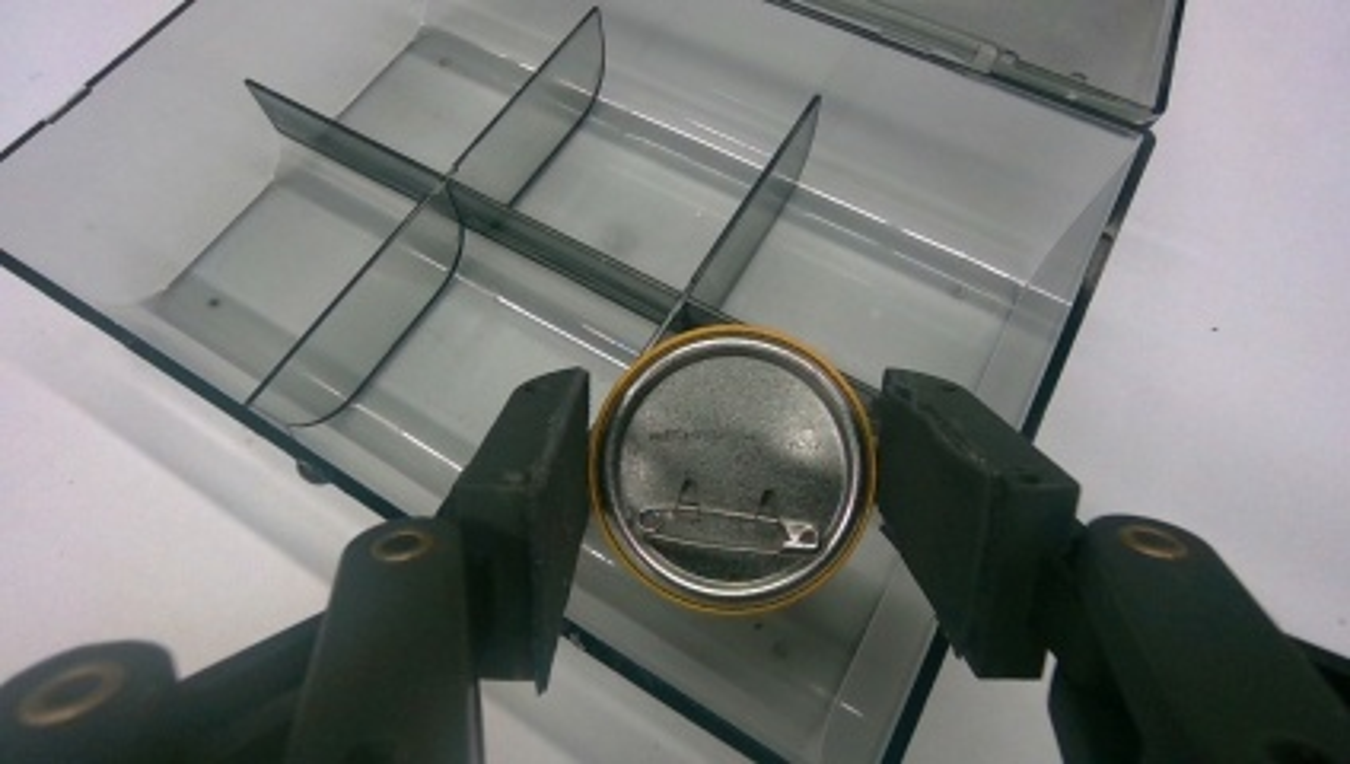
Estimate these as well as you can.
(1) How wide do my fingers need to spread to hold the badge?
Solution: around 3.7 centimeters
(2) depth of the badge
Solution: around 9.3 centimeters
